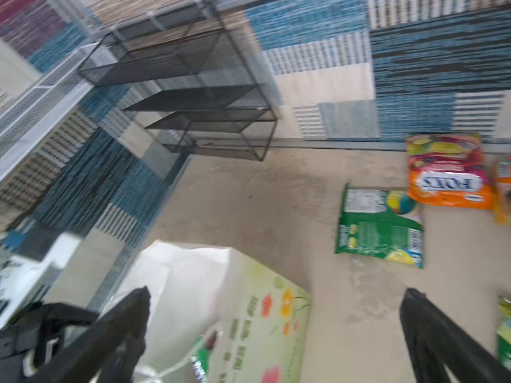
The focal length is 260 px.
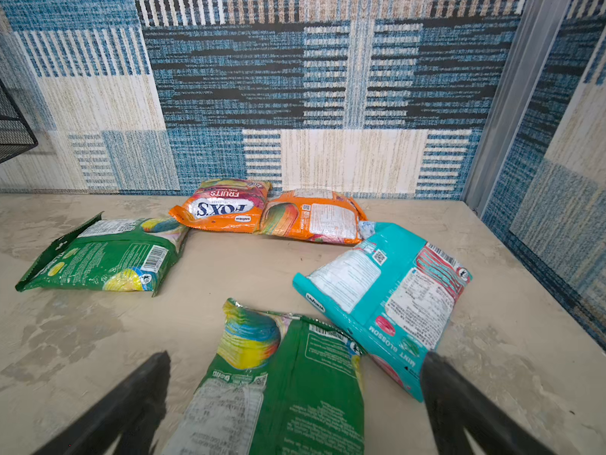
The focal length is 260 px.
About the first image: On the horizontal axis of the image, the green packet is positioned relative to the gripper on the right.
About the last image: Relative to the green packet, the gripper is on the right.
